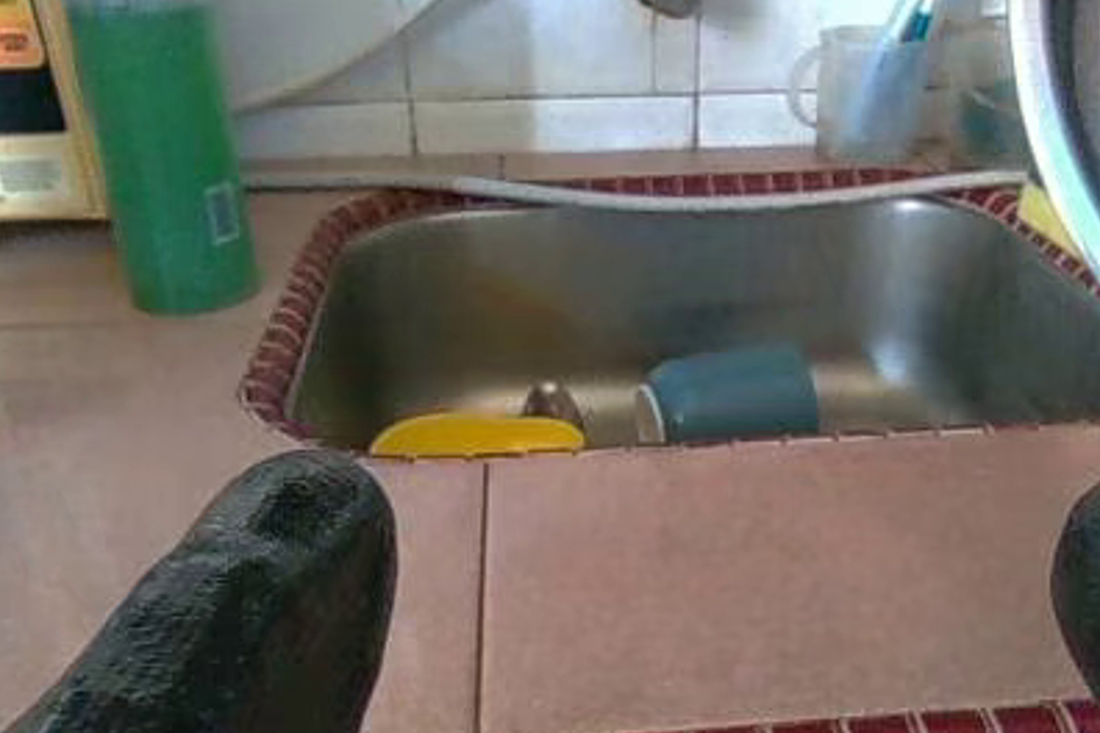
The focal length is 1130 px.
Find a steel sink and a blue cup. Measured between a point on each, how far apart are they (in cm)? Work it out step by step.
Steel sink: pixel (723, 306), depth: about 72.8 cm
Blue cup: pixel (729, 390), depth: about 64.8 cm
Difference in the image plane: about 5.7 cm
Depth difference = 72.8 - 64.8 = 8.0 cm
Straight-line distance = sqrt(difference in the image plane^2 + depth difference^2) = sqrt(5.7^2 + 8.0^2) = 9.8 cm
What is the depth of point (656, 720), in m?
0.289
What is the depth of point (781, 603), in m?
0.331
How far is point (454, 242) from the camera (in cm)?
67.7
